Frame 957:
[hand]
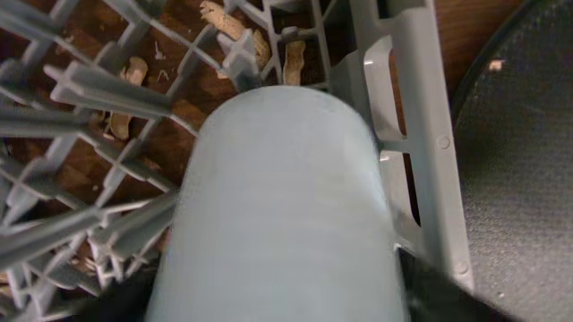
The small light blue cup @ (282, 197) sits seven centimetres from the camera.
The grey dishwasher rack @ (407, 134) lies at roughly nine centimetres from the camera.
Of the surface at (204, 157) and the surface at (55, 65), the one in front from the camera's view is the surface at (204, 157).
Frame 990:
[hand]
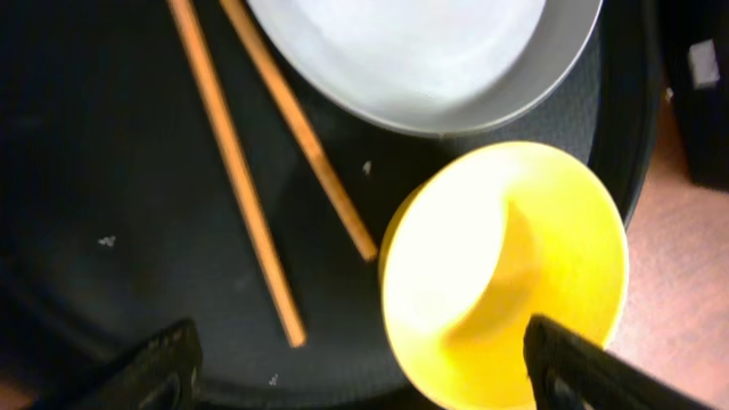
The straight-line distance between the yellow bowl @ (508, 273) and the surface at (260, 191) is fourteen centimetres.
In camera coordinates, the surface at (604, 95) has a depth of twenty-two centimetres.
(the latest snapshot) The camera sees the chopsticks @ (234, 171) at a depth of seventeen centimetres.
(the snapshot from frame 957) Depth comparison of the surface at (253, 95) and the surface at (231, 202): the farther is the surface at (253, 95).
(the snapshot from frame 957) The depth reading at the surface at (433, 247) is nine centimetres.
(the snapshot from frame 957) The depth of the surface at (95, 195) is eighteen centimetres.
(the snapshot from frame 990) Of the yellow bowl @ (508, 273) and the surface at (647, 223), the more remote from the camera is the surface at (647, 223).
